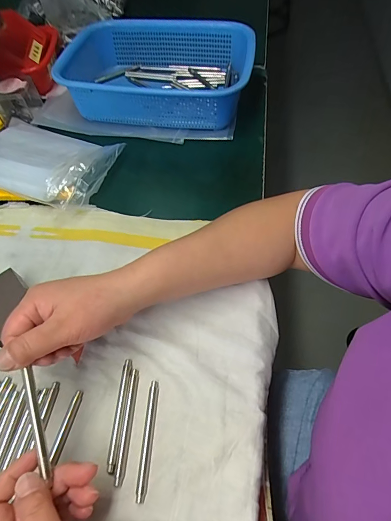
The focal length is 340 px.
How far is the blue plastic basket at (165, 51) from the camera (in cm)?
54.2
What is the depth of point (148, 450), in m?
0.295
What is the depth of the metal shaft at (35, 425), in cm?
24.8
